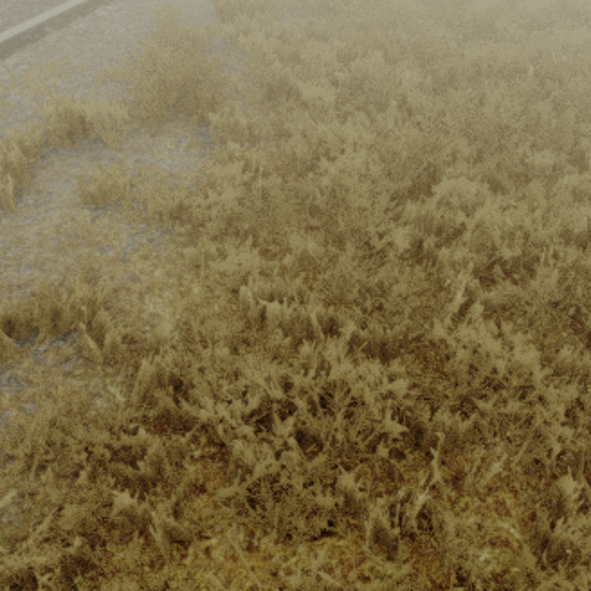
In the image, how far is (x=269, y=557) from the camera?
3.25 metres

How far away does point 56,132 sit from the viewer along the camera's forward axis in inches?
222

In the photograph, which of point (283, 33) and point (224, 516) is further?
point (283, 33)

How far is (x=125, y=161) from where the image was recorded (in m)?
5.68

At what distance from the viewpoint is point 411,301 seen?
12.6ft

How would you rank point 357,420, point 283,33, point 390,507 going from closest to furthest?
point 390,507 → point 357,420 → point 283,33

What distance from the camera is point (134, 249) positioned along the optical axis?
481 centimetres

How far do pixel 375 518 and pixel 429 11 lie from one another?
7.92 meters

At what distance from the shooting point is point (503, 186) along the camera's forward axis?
17.7 ft

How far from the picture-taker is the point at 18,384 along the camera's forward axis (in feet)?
12.8

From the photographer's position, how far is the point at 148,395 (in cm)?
391

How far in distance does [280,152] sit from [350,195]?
1.82 meters

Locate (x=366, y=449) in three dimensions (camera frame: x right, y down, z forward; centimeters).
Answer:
(43, 86, 343)

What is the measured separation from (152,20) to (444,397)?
25.1ft

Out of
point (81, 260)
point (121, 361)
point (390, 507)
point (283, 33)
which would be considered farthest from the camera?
point (283, 33)

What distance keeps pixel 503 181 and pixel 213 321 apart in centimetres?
313

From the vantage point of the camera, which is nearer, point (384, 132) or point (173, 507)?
point (173, 507)

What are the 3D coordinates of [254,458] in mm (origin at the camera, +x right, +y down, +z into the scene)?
(-179, 782, 3046)

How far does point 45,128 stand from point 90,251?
180 cm

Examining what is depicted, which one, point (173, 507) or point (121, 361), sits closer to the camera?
point (173, 507)

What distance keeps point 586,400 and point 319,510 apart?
1.59m

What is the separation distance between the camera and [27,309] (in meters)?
3.93

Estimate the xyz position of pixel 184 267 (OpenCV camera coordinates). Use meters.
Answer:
(-0.86, -0.26, 4.77)
